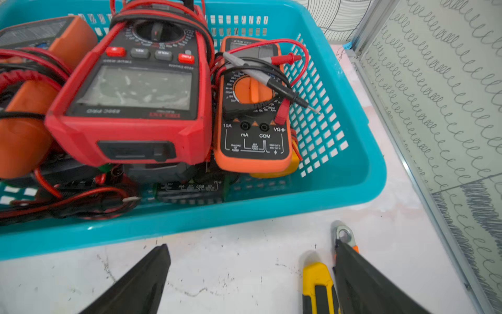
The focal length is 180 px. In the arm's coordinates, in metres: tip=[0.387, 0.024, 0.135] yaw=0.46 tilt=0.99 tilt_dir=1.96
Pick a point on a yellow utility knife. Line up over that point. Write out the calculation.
Yellow utility knife: at (318, 285)
Spot straight below the gripper: (238, 260)
Gap right in the image ≈ 0.080 m
Gap up in the image ≈ -0.022 m
Image right, in the arm's axes = (cos(yaw), sin(yaw)) = (cos(0.46), sin(0.46)) = (0.896, 0.444)
Image up, in the arm's axes = (-sin(yaw), cos(yaw)) = (-0.444, 0.896)
Move = gap right * image right + gap up * image up = 0.080 * (0.896, 0.444) + (-0.022) * (-0.444, 0.896) = (0.081, 0.016) m
New position = tip + move = (0.387, 0.024) + (0.081, 0.016) = (0.468, 0.040) m
Distance to move = sqrt(0.081^2 + 0.016^2) = 0.083 m
Lined up to begin with (within 0.02 m)? 0.083 >= 0.02, so no
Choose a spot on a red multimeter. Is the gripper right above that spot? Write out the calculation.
Red multimeter: at (136, 109)
Spot straight below the gripper: (238, 260)
Gap right in the image ≈ -0.067 m
Gap up in the image ≈ 0.065 m
Image right, in the arm's axes = (cos(yaw), sin(yaw)) = (cos(0.46), sin(0.46)) = (0.896, 0.444)
Image up, in the arm's axes = (-sin(yaw), cos(yaw)) = (-0.444, 0.896)
Move = gap right * image right + gap up * image up = -0.067 * (0.896, 0.444) + 0.065 * (-0.444, 0.896) = (-0.089, 0.028) m
New position = tip + move = (0.387, 0.024) + (-0.089, 0.028) = (0.298, 0.052) m
Distance to move = sqrt((-0.089)^2 + 0.028^2) = 0.093 m
Lined up (within 0.02 m)? 0.093 >= 0.02, so no
